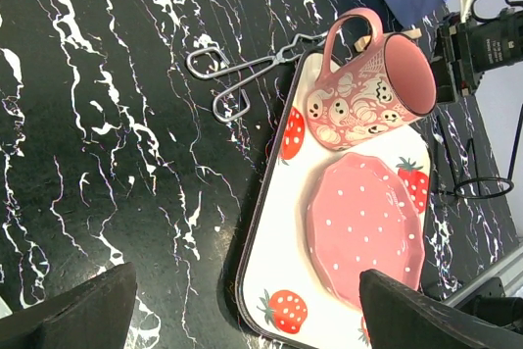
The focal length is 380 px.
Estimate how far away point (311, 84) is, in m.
0.460
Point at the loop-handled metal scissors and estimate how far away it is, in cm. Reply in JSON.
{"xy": [284, 56], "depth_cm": 45.4}
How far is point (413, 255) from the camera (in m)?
0.499
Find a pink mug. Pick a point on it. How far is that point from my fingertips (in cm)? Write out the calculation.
Where the fingertips would meet: at (249, 275), depth ≈ 14.9 cm
Pink mug: at (380, 92), depth ≈ 36.3 cm
Ahead = object depth − fingertip depth = 36.3 − 14.9 = 21.4 cm
Right of the fingertips ≈ 12.3 cm
Down from the fingertips ≈ -14.7 cm
Distance = √(ahead² + right² + down²) = √(21.4² + 12.3² + (-14.7)²) = 28.7 cm
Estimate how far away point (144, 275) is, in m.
0.320
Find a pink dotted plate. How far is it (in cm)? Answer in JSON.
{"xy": [364, 226], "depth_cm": 46.5}
